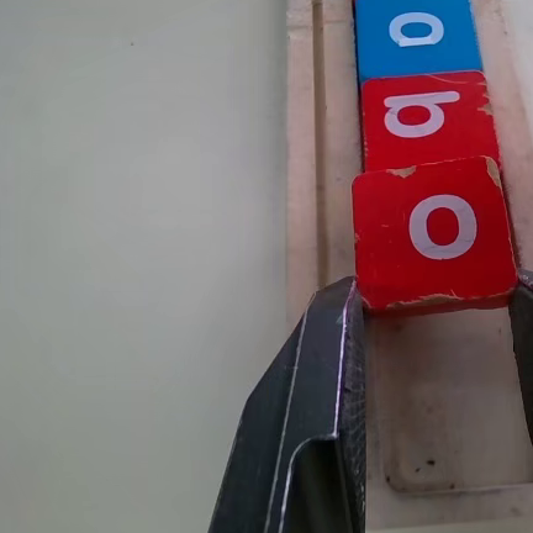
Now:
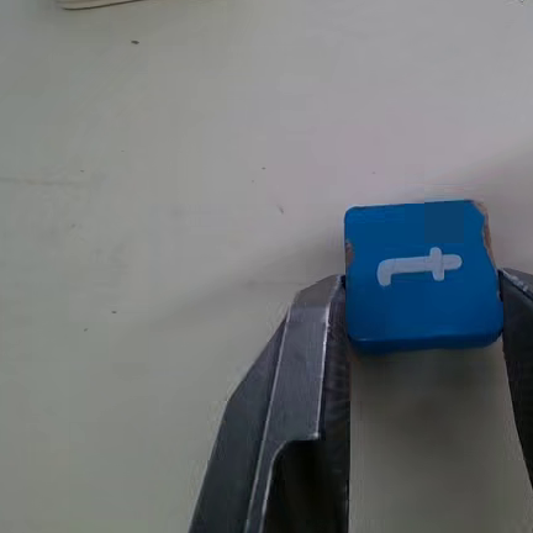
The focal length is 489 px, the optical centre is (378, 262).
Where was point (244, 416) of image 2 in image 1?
on the gripper
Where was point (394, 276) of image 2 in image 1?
moved
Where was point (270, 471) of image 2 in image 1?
on the gripper
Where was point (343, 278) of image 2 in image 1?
on the gripper
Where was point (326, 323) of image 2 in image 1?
on the gripper
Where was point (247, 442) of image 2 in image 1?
on the gripper
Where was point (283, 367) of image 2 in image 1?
on the gripper
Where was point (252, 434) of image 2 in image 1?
on the gripper
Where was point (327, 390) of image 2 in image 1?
on the gripper
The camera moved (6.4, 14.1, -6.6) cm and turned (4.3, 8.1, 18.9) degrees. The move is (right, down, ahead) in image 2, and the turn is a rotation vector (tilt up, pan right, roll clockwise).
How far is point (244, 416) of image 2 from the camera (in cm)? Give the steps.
Match in image 1: it moves with the camera, so can't triangulate
Depth by eye ~ 6.3 cm
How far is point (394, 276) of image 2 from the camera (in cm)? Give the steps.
Match in image 1: it moved, so can't triangulate
Depth by eye ~ 9.7 cm
